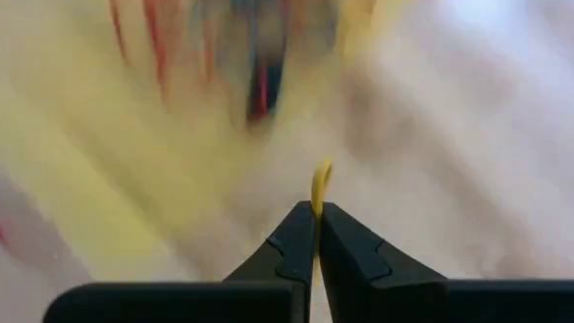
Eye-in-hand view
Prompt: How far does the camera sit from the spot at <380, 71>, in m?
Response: From the lens, the spot at <380, 71> is about 0.232 m away.

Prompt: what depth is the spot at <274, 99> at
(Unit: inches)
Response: The z-distance from the camera to the spot at <274, 99> is 8.9 in.

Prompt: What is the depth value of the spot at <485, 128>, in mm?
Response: From the lens, the spot at <485, 128> is about 229 mm away.

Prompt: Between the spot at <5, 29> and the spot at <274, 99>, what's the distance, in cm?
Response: The spot at <5, 29> and the spot at <274, 99> are 19.6 cm apart.

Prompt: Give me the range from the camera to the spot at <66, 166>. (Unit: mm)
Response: Relative to the camera, the spot at <66, 166> sits at a depth of 215 mm.

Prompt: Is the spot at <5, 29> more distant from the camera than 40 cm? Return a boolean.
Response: false

